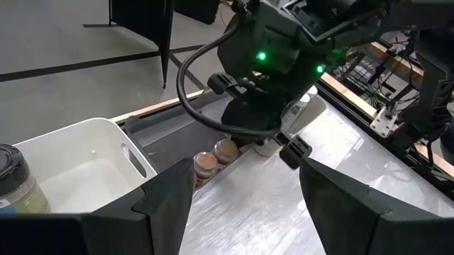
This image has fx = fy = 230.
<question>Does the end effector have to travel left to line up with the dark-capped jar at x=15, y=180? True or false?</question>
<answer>true</answer>
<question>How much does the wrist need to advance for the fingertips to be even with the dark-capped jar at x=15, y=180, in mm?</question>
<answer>75 mm more.</answer>
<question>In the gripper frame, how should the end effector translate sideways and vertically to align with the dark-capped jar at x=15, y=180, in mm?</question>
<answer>It's 197 mm to the left and 55 mm down.</answer>
